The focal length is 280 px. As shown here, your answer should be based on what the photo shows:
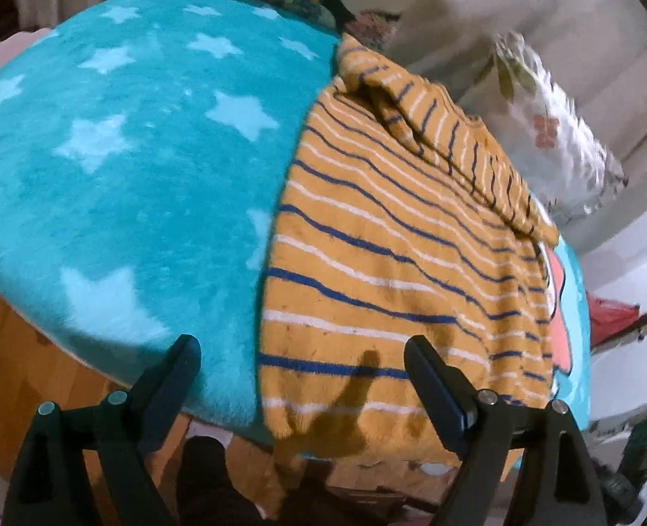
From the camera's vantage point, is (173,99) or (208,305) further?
(173,99)

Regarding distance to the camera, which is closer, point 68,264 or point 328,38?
point 68,264

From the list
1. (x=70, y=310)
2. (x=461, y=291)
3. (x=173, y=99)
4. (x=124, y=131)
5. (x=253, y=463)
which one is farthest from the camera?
(x=253, y=463)

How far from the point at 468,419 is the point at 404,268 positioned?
4.88 inches

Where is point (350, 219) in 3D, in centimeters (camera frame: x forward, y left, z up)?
(17.8, -1.8, 2.8)

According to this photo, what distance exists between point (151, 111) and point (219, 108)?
0.051 m

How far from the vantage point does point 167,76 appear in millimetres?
166

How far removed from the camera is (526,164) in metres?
0.458

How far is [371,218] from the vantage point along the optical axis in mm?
187

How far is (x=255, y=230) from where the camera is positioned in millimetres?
153

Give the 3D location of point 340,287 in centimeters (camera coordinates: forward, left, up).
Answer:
(15.2, -0.9, -1.3)

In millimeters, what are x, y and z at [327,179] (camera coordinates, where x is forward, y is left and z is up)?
(184, -3, 56)

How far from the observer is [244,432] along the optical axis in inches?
4.67

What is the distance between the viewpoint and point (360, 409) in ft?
0.424

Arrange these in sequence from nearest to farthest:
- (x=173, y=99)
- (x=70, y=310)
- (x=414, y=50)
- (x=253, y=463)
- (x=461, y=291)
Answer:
(x=70, y=310)
(x=173, y=99)
(x=461, y=291)
(x=414, y=50)
(x=253, y=463)

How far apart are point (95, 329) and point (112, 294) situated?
1.9 centimetres

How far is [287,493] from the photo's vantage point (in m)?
0.693

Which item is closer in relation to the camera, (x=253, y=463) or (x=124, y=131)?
(x=124, y=131)

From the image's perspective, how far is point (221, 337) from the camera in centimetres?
12.3

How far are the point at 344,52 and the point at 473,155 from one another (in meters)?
0.209

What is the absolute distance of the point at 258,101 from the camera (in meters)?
0.199

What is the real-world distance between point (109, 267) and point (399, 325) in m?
0.158

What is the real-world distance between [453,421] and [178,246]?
0.138 meters
